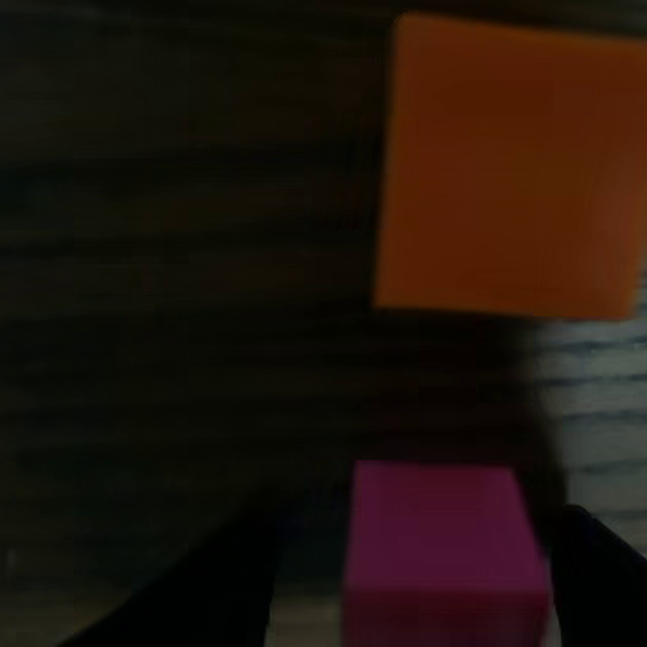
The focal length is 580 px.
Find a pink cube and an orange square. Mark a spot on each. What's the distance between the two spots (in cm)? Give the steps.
Pink cube: at (443, 549), depth ≈ 7.7 cm
Orange square: at (532, 162), depth ≈ 5.2 cm
Offset across the image ≈ 4.4 cm
Depth offset = 7.7 - 5.2 = 2.5 cm
Total distance = sqrt(offset across the image^2 + depth offset^2) = sqrt(4.4^2 + 2.5^2) = 5.1 cm
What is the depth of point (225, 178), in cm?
7.8
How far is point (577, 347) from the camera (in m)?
0.088
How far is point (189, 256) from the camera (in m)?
0.081
